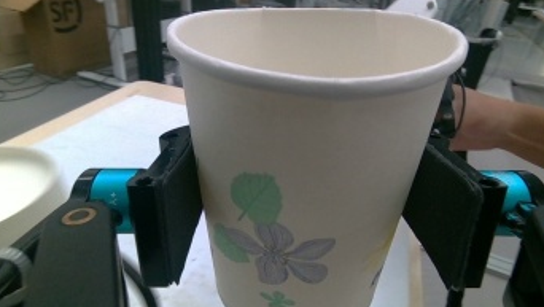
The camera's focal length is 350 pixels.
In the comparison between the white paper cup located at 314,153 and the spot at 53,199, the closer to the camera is the white paper cup located at 314,153.
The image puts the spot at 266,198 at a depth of 2.9 inches.
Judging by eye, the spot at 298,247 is 3.1 inches from the camera.
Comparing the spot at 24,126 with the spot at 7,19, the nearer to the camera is the spot at 24,126.
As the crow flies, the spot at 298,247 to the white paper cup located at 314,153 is 1.0 inches.
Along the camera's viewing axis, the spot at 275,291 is 3.5 inches out.
